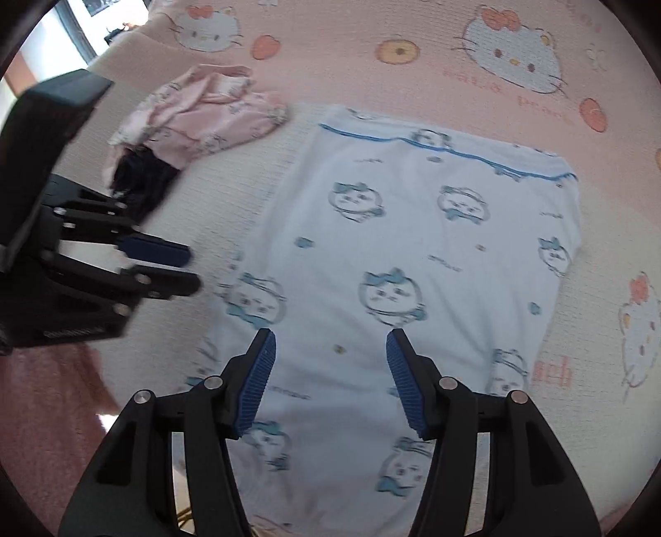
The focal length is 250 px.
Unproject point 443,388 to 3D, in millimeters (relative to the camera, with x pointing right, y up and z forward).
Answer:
(39, -38, 73)

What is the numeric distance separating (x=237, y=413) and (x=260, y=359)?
0.100ft

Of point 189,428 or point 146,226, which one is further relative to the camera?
point 146,226

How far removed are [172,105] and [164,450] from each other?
1.103 feet

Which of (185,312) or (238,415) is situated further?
(185,312)

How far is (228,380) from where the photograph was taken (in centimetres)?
8.3

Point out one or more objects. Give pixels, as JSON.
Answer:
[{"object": "bed cover", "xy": [455, 61]}, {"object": "bright window", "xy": [41, 54]}, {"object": "dark navy garment", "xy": [140, 177]}, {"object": "light blue garment", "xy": [412, 256]}, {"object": "crumpled pink garment", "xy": [207, 116]}]

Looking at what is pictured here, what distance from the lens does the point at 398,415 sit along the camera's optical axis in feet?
0.415

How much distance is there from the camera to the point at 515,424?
5.1cm

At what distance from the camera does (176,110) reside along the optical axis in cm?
21.7

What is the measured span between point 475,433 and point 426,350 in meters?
0.083

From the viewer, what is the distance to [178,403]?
0.234 feet

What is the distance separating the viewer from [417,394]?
0.248 ft

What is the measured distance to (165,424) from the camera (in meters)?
0.066

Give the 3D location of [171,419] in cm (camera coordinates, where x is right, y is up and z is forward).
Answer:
(-5.4, -5.0, 6.5)

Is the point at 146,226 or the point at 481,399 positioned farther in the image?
the point at 146,226

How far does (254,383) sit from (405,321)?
95 millimetres

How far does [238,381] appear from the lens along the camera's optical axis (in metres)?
0.082
